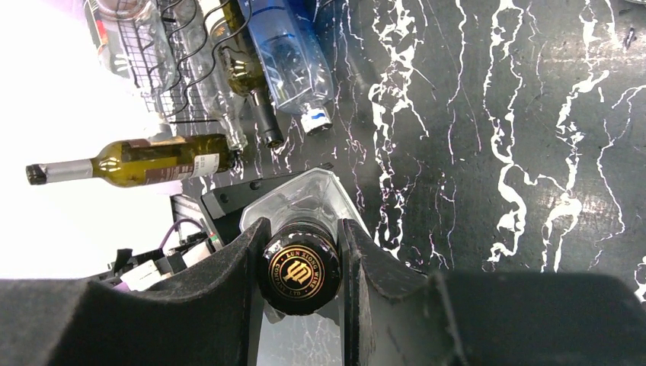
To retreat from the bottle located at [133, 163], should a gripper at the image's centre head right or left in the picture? right
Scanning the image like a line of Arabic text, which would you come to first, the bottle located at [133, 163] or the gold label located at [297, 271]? the gold label
